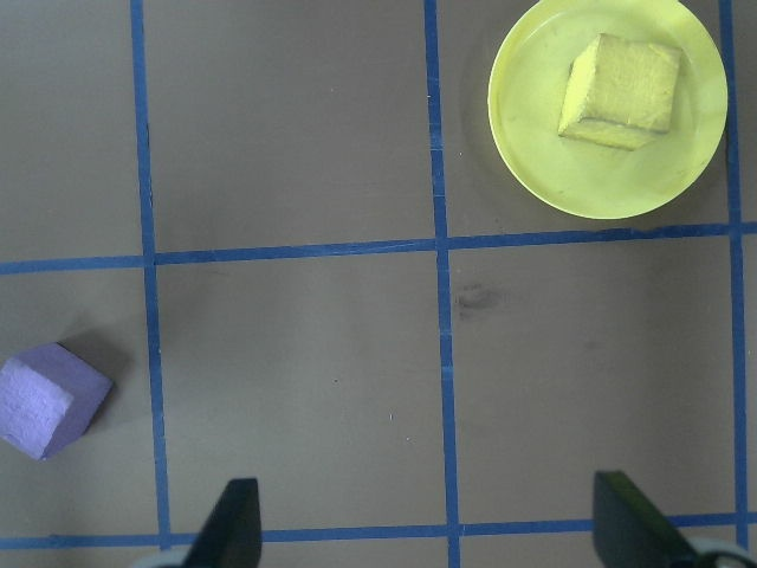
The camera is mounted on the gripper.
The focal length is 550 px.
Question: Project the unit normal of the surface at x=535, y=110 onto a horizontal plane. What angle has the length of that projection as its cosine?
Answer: 88 degrees.

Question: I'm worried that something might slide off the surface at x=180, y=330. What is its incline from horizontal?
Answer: 0 degrees.

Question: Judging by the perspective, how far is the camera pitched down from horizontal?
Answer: 86 degrees.

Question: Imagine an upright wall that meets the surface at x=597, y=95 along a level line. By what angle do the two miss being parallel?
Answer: 89 degrees.

